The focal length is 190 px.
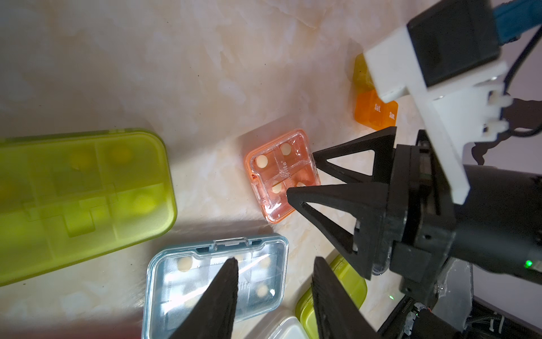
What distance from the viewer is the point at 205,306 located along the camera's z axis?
6.5 cm

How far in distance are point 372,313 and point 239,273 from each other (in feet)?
0.898

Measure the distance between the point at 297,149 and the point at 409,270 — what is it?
0.121 metres

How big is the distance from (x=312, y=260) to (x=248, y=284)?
0.306 ft

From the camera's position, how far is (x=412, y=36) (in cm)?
9.2

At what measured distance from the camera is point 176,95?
0.481 ft

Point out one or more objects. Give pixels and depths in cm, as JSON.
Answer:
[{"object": "blue pillbox", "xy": [195, 276], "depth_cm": 14.6}, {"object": "small orange block", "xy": [377, 113], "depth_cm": 24.1}]

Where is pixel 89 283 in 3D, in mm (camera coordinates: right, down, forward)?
(-124, 75, 129)

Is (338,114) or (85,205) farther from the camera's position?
(338,114)

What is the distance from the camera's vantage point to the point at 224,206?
17.1 centimetres

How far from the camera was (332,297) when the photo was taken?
0.226 feet

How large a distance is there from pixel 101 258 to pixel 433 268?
0.211 meters

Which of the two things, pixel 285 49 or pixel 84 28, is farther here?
pixel 285 49

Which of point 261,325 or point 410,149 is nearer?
point 410,149

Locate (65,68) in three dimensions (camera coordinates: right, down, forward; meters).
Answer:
(-0.127, -0.056, 0.116)

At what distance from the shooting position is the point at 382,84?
108mm

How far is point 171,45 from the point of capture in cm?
14.3

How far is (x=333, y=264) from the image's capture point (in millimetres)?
242
